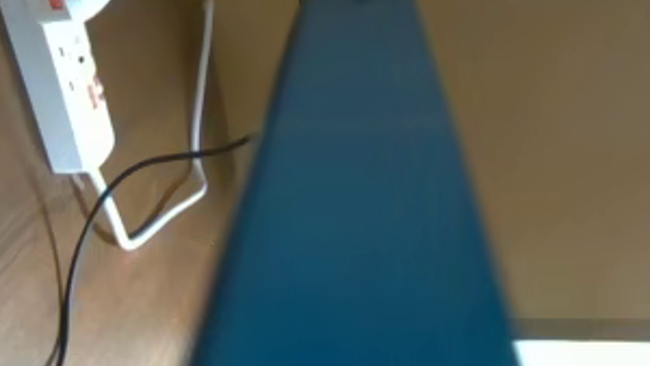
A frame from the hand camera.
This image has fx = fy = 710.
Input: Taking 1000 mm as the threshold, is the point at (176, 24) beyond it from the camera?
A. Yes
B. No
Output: B. No
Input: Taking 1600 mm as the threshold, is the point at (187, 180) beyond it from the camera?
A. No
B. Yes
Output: A. No
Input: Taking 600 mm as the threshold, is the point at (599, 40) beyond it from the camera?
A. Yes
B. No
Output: A. Yes
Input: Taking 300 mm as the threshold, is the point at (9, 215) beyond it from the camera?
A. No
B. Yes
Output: B. Yes
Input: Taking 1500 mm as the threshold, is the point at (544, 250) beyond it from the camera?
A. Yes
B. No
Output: B. No
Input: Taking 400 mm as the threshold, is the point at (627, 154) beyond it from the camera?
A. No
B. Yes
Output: B. Yes
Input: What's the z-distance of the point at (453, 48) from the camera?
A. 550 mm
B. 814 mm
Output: B. 814 mm
